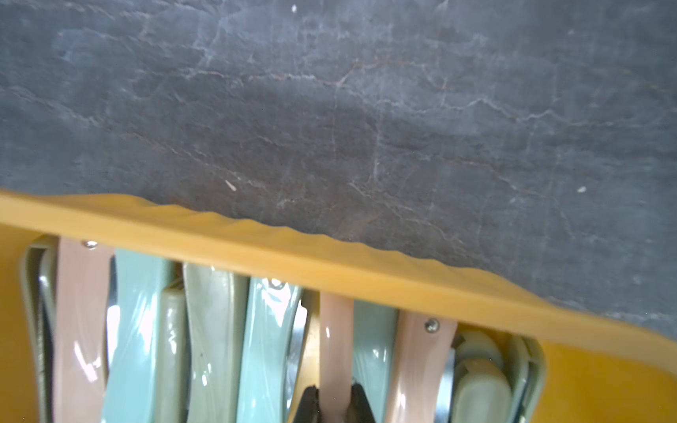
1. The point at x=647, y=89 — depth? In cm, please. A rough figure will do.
Its depth is about 11 cm.
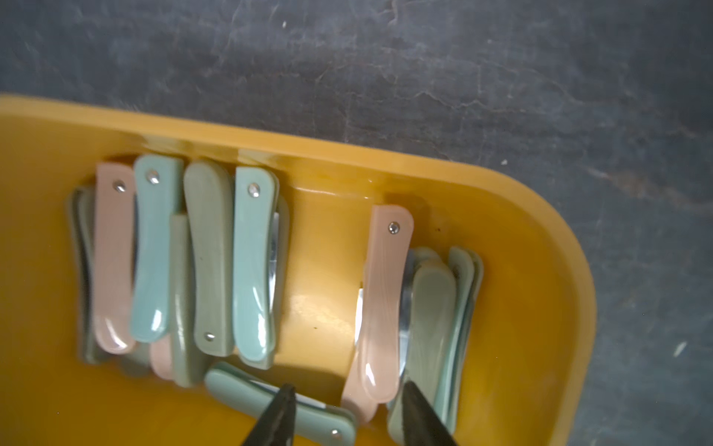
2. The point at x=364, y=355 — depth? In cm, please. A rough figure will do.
Its depth is about 13 cm.
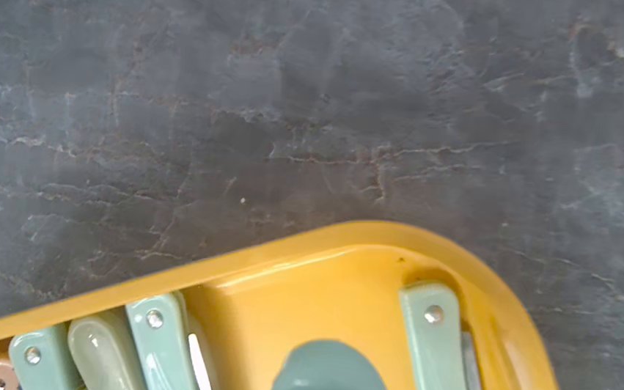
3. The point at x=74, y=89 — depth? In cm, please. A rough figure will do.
Its depth is about 22 cm.
